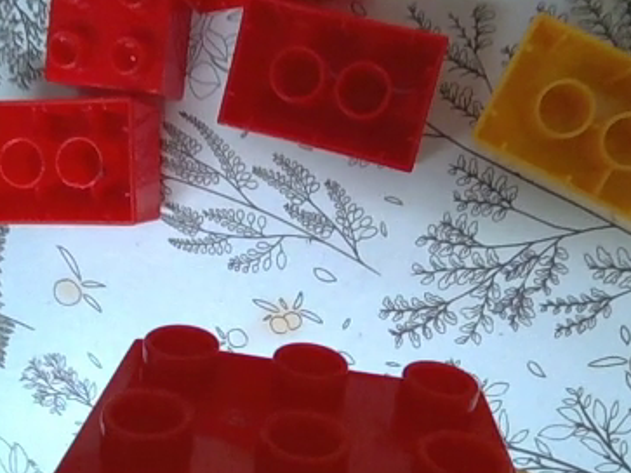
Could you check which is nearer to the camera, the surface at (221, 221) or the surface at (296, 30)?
surface at (296, 30)

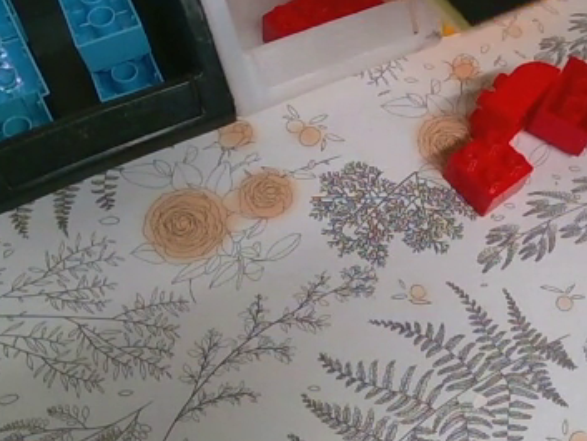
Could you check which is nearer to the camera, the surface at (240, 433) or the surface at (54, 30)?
surface at (240, 433)

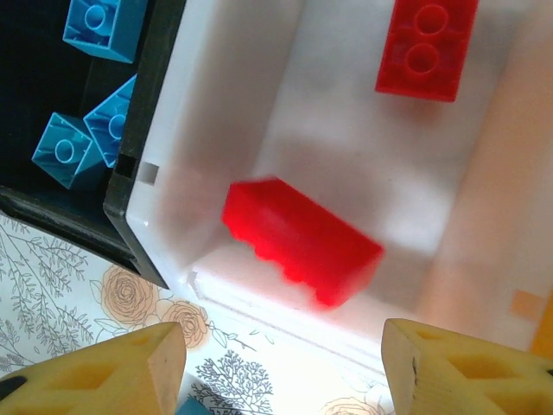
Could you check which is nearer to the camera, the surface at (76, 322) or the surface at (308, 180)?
surface at (308, 180)

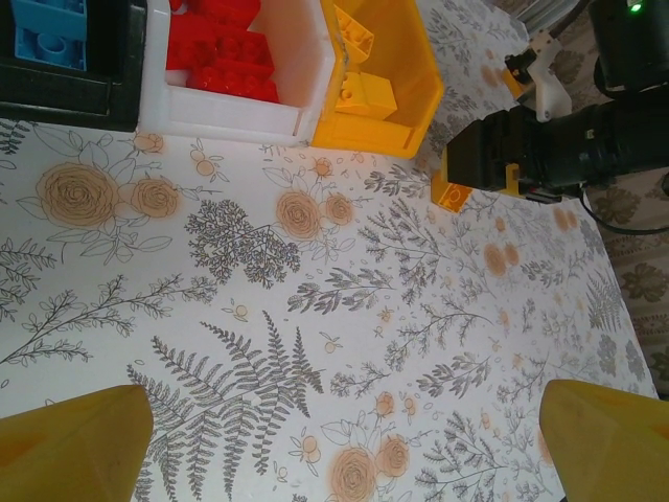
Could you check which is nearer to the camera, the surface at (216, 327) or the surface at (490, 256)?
surface at (216, 327)

